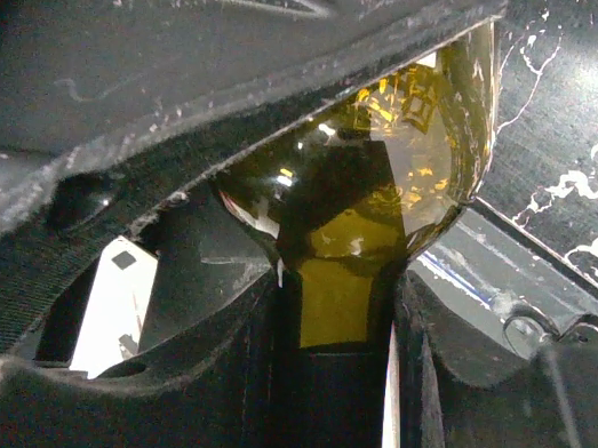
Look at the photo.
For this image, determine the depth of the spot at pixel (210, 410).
The spot at pixel (210, 410) lies at roughly 73 millimetres from the camera.
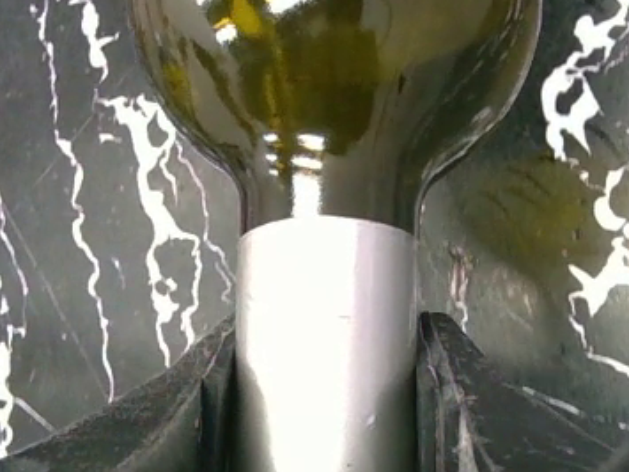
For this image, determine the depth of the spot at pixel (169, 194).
The spot at pixel (169, 194) lies at roughly 286 millimetres from the camera.
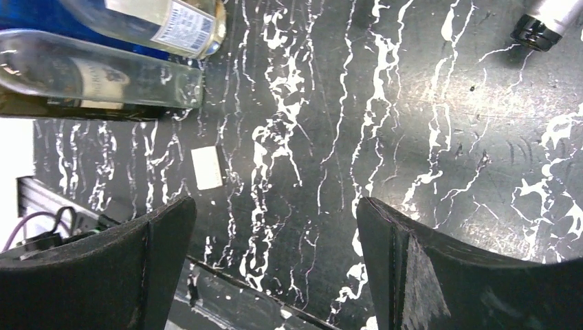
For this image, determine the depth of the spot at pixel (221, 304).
The spot at pixel (221, 304) lies at roughly 434 millimetres from the camera.
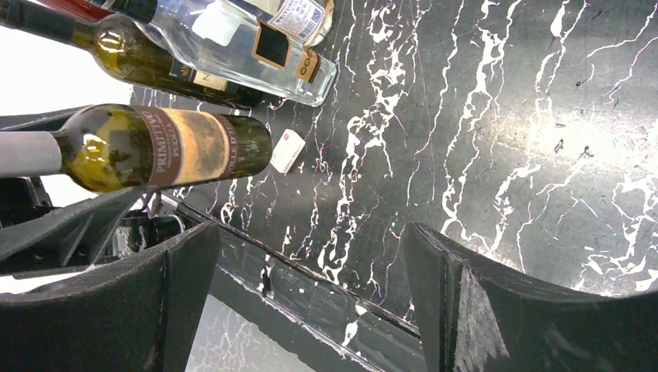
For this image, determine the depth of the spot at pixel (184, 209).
The spot at pixel (184, 209) lies at roughly 619 millimetres from the camera.
